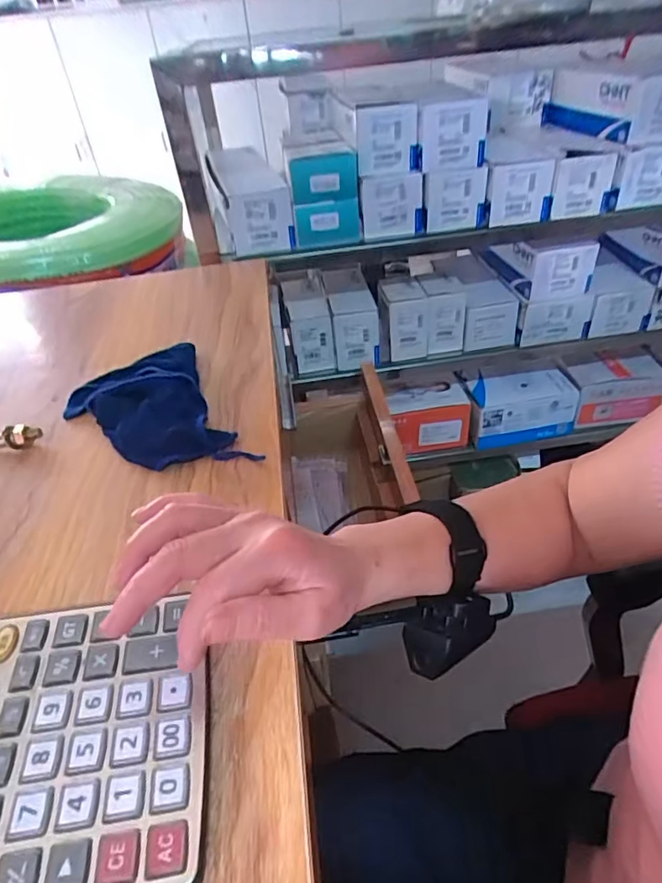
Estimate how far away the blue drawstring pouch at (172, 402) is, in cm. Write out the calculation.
Edges: (63, 412), (265, 457)
Real size ≈ 17.3 cm
Apparent size = √((265 − 63)² + (457 − 412)²) = 207 px
Focal length ≈ 540 px
Depth = focal length × real size / apparent size = 540 × 17.3 / 207 = 45.1 cm
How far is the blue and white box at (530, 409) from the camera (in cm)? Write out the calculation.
Edges: (472, 414), (578, 403)
Real size ≈ 20.5 cm
Apparent size = √((578 − 472)² + (414 − 403)²) = 107 px
Depth = focal length × real size / apparent size = 540 × 20.5 / 107 = 103.5 cm
